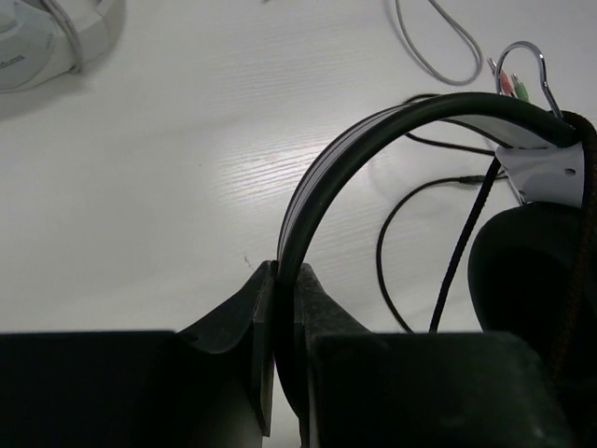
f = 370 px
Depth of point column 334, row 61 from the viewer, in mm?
Depth: 392 millimeters.

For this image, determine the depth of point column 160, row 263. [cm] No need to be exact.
33 centimeters or so.

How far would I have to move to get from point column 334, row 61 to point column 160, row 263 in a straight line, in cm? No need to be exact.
Looks like 27 centimeters.

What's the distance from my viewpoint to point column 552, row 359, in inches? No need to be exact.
Close to 6 inches.

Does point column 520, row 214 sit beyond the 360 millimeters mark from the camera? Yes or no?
No

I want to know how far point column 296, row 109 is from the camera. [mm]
Estimated at 375 millimeters.

